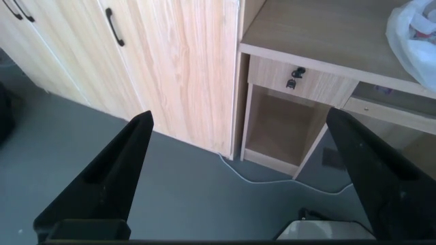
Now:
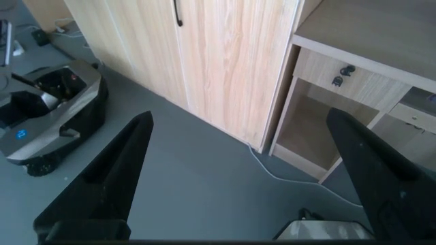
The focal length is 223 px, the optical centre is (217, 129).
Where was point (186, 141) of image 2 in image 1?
[154, 161]
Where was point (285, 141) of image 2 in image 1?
[254, 145]
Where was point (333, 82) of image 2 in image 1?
[287, 85]
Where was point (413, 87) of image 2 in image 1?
[360, 82]
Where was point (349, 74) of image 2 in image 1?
[300, 76]
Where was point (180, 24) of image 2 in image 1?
[122, 44]
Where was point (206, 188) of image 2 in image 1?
[182, 207]
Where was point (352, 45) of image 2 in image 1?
[298, 48]
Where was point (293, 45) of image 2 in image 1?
[242, 54]
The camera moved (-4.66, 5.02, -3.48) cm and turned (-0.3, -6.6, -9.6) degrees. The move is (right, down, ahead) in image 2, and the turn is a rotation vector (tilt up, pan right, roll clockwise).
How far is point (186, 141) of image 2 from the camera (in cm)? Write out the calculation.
Same point in image 1: (154, 161)
Lens distortion: small
Without the rotation = (154, 161) rotated by (0.3, 6.6, 9.6) degrees = (177, 150)
Parallax in x = 177 - 186 = -9 px, too small to triangulate
Depth by eye ≈ 126.0 cm
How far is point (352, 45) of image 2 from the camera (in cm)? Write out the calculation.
Same point in image 1: (298, 48)
Lens distortion: small
Without the rotation = (298, 48) rotated by (0.3, 6.6, 9.6) degrees = (342, 60)
Parallax in y = 60 - 45 = 15 px
Pixels from centre = 60 - 129 = -69 px
Depth = (focal length × move down - pixels from centre × move ahead) / parallax = (223 × 5.02 - (-69) × (-3.48)) / 15 = (1119.46 - 240.12) / 15 = 879.34 / 15 = 58.6 cm
